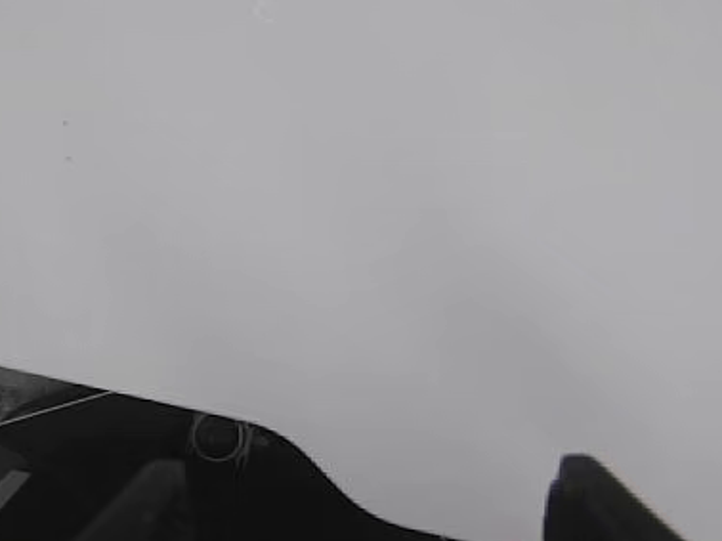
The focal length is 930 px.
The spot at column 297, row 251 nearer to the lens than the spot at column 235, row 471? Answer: yes
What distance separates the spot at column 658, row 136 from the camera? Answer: approx. 342 millimetres
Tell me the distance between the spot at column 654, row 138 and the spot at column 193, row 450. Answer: approx. 761 millimetres
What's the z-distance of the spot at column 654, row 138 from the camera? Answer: approx. 342 millimetres
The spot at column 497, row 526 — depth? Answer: approx. 342 millimetres
